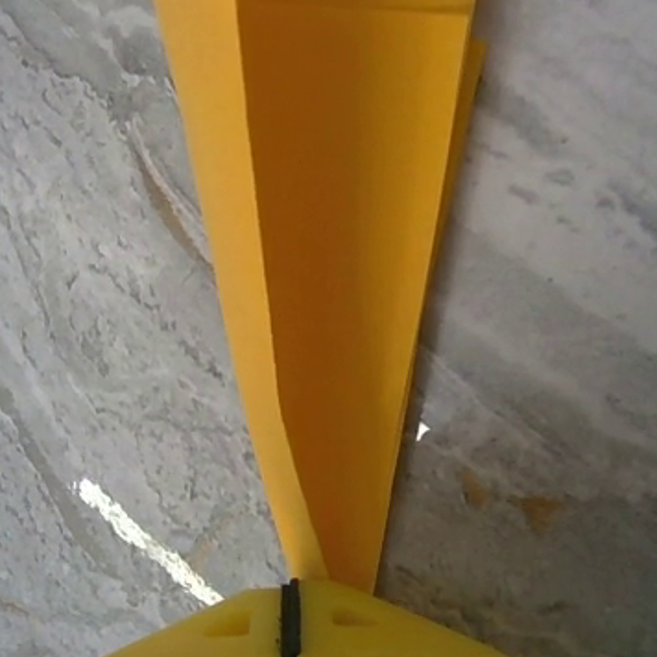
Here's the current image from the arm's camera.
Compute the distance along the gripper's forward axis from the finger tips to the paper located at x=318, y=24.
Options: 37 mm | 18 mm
18 mm
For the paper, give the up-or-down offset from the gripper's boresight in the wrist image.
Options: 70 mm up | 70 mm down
70 mm up
